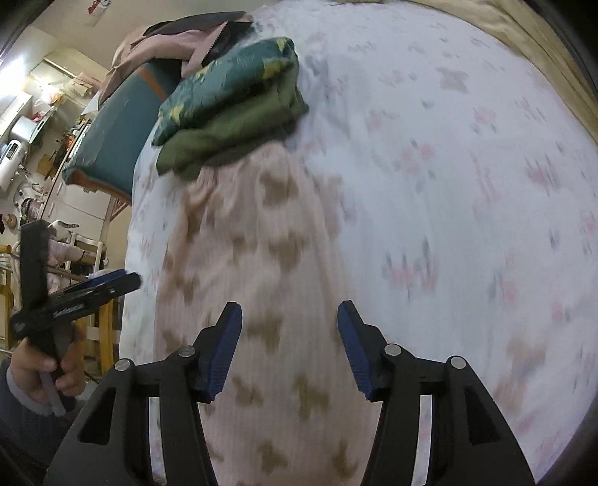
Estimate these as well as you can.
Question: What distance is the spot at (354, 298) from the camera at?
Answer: Approx. 6.7 in

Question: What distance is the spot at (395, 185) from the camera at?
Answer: Approx. 7.1 in

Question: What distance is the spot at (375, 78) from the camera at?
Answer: Approx. 8.8 in

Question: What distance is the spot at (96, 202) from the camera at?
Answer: Approx. 73.0 in

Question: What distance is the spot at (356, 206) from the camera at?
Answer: Approx. 7.6 in

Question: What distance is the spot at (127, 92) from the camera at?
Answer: Approx. 16.8 in

